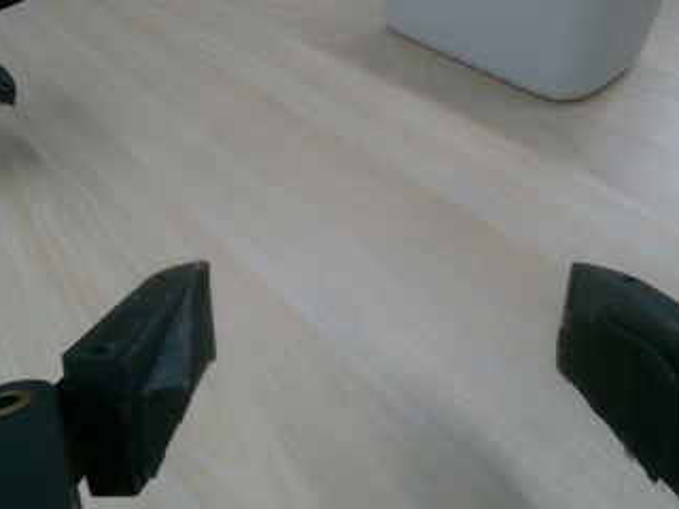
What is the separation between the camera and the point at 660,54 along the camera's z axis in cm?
24.1

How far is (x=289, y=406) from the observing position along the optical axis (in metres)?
0.15

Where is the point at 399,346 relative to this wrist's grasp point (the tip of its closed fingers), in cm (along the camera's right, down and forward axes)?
(1.2, 2.6, 5.0)

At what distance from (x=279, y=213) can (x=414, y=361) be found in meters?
0.09

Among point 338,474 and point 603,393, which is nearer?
point 603,393

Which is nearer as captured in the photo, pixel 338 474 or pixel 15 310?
pixel 338 474

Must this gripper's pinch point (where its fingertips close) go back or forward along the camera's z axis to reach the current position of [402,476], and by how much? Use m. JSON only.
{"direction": "forward", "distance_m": 0.025}

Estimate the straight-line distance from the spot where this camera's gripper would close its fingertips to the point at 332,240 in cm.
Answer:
8.5

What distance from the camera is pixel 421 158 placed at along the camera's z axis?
8.60 inches

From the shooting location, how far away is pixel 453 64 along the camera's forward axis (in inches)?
10.24

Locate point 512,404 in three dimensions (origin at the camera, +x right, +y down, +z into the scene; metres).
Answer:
(0.055, 0.048, 0.146)

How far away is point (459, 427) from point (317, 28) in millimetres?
267

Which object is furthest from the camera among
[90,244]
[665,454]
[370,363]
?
[90,244]

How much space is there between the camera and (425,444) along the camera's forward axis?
0.466ft

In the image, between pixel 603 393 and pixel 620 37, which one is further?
pixel 620 37

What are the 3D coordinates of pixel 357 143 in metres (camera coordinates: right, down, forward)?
(0.009, -0.056, 0.231)

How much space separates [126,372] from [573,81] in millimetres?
226

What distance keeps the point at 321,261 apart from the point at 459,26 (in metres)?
0.15

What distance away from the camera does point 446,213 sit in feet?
0.64

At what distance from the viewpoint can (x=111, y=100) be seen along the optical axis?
0.29m

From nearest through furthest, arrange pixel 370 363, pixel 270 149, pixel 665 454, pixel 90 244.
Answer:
pixel 665 454, pixel 370 363, pixel 90 244, pixel 270 149

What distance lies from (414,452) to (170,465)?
0.257 ft

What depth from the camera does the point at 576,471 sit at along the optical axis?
0.432 ft

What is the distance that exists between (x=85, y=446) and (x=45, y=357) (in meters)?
0.14

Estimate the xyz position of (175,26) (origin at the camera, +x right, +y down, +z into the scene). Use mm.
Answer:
(-120, -167, 336)

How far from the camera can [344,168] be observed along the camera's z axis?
22.1 cm

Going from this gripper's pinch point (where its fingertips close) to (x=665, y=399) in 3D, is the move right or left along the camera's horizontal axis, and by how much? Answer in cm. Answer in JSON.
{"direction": "right", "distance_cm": 4.0}
